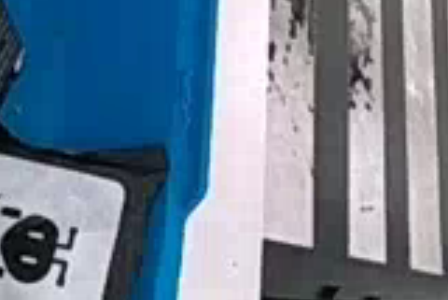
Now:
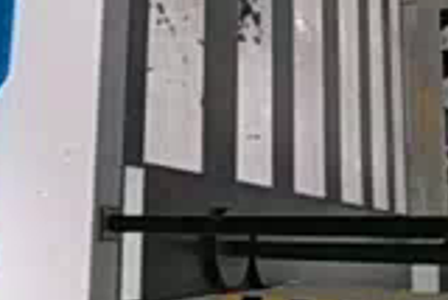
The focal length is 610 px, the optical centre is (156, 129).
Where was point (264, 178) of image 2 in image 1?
[378, 253]
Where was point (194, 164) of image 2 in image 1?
[305, 238]
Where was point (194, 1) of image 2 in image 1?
[304, 68]
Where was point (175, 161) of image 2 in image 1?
[286, 235]
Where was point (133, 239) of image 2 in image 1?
out of view
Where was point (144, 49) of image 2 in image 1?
hidden
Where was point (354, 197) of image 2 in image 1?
out of view
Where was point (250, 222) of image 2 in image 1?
out of view
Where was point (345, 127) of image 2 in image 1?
out of view
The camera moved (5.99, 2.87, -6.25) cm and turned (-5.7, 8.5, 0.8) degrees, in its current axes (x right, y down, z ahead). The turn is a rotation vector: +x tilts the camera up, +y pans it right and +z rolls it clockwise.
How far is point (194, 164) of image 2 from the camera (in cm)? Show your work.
Match in image 1: (305, 238)
Lens distortion: small
With the camera's turn undone = (305, 238) rotated by (5.7, -8.5, -0.8) degrees = (212, 173)
Shift in x = 212 - 194 = 18 px
Pixels from centre = 212 - 156 = 56 px
Depth = (focal length · move right - pixels from centre · move ahead) / shift = (610 · 5.99 - 56 · (-6.25)) / 18 = (3653.9 - (-350)) / 18 = 4003.9 / 18 = 222.4 cm
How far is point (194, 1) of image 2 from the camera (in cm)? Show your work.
Match in image 1: (304, 68)
Lens distortion: small
With the camera's turn undone = (304, 68) rotated by (5.7, -8.5, -0.8) degrees = (211, 7)
Shift in x = 211 - 194 = 17 px
Pixels from centre = 211 - 156 = 55 px
Depth = (focal length · move right - pixels from centre · move ahead) / shift = (610 · 5.99 - 55 · (-6.25)) / 17 = (3653.9 - (-343.75)) / 17 = 3997.65 / 17 = 235.2 cm
